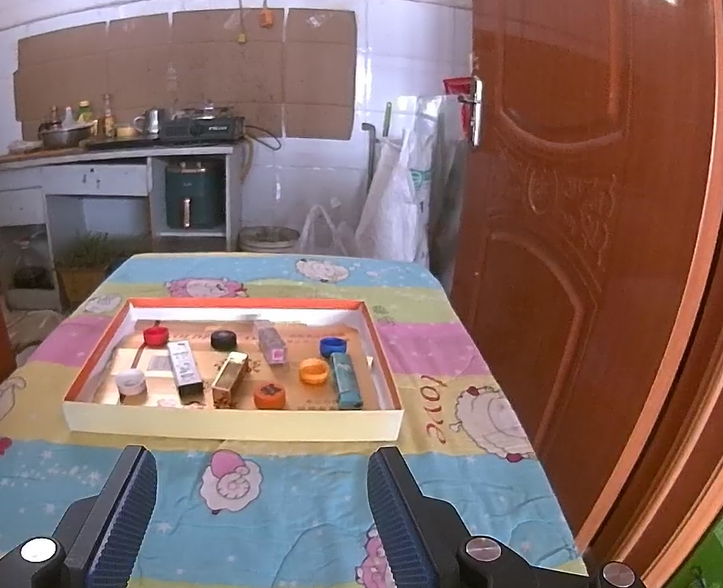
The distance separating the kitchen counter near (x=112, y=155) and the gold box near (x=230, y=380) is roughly 159.6 centimeters.
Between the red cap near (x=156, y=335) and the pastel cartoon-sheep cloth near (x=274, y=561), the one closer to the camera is the pastel cartoon-sheep cloth.
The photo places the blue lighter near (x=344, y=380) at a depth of 46.0 centimeters.
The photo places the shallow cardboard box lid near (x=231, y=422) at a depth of 37.1 centimeters.
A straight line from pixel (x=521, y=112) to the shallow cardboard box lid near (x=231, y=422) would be 86.7 centimeters long.
